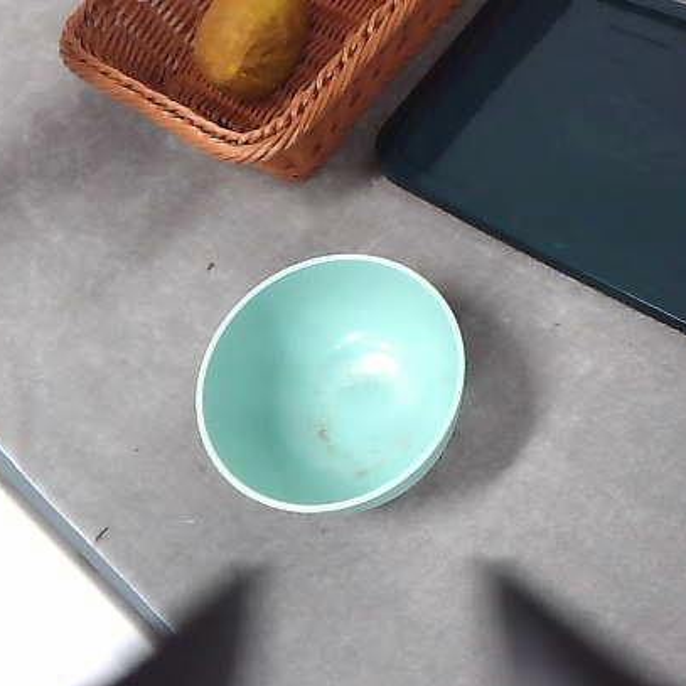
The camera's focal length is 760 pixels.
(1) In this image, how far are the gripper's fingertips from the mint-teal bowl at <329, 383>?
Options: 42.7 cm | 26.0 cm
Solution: 26.0 cm
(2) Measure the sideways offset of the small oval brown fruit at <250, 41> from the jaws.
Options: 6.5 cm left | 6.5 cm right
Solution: 6.5 cm left
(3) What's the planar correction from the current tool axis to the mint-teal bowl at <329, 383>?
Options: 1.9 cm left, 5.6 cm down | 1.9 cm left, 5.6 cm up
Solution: 1.9 cm left, 5.6 cm down
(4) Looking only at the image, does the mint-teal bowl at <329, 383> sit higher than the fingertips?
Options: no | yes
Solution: yes
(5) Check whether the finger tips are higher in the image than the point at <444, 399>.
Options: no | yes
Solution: no
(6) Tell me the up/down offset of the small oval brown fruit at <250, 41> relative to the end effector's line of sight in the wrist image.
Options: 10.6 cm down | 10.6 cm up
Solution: 10.6 cm up
